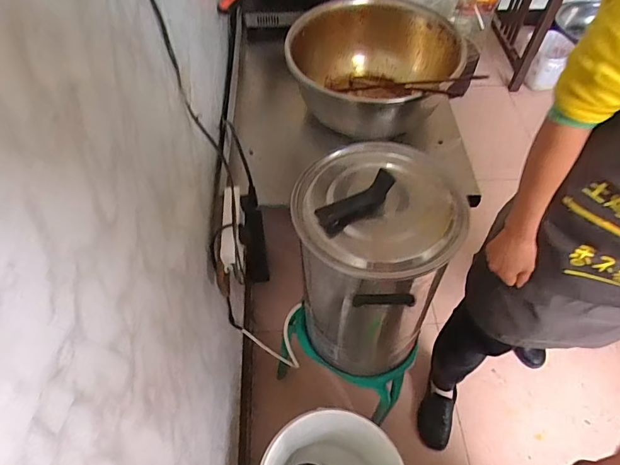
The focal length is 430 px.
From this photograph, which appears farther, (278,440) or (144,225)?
(278,440)

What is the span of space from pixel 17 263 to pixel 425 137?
879 millimetres

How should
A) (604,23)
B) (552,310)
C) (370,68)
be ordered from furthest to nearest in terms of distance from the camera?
(370,68)
(552,310)
(604,23)

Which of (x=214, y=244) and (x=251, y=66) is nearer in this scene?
(x=214, y=244)

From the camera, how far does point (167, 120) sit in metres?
0.614

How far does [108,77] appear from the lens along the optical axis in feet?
1.349

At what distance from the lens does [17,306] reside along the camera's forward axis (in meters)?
0.264

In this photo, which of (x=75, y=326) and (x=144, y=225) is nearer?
(x=75, y=326)

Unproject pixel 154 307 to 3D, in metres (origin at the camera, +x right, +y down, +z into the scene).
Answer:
(-0.188, 0.091, 0.525)

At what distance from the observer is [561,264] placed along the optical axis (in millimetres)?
718

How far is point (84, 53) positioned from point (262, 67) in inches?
39.48

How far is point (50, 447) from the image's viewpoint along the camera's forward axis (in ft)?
0.962

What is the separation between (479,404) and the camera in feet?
4.247

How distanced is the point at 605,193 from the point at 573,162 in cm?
6.0

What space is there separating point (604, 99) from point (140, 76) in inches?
22.08

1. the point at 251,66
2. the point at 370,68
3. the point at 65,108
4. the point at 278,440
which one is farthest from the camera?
the point at 251,66

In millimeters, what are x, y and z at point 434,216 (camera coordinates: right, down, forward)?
(184, -24, 641)

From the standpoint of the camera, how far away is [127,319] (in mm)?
440

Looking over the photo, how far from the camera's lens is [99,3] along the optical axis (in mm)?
397

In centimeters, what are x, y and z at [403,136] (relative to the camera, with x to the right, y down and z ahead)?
(21.0, -21.6, 97.3)

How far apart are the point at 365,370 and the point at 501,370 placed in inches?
26.72

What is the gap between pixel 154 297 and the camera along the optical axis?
0.521m

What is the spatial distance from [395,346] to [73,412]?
1.948 feet
